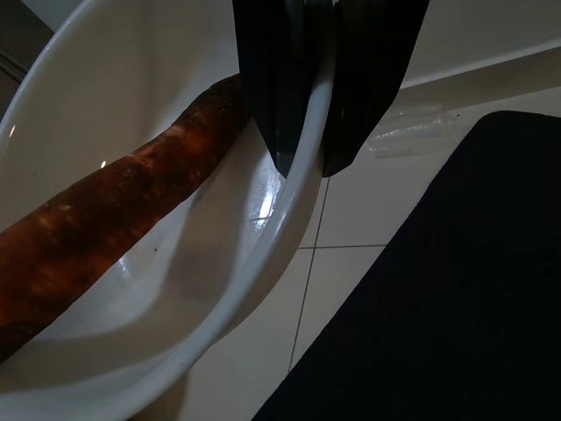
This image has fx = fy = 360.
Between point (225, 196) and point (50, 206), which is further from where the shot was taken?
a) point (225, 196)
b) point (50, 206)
a
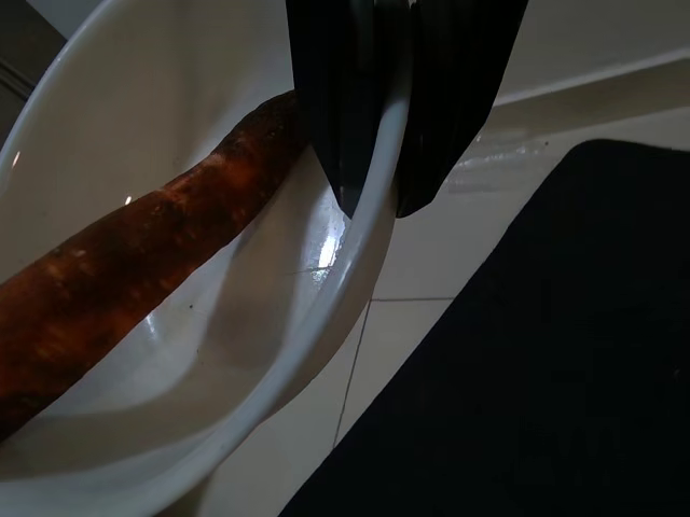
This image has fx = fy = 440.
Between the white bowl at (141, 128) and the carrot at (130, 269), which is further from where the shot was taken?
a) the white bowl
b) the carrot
a
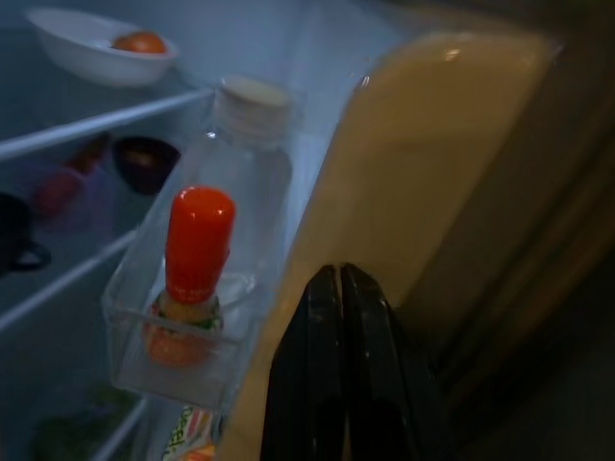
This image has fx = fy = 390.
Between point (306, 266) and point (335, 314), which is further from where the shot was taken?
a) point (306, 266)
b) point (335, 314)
a
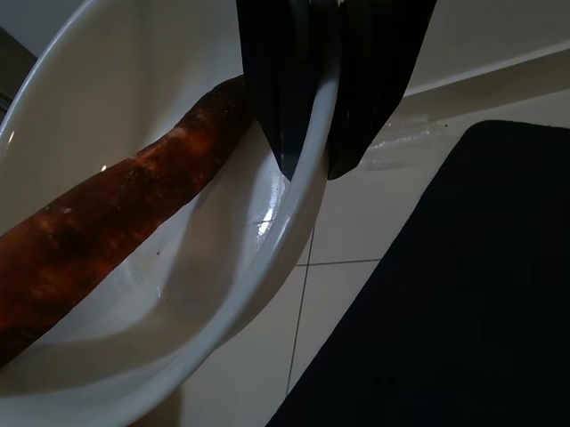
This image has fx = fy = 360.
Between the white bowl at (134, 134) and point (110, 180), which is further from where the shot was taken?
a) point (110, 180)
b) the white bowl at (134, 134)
b
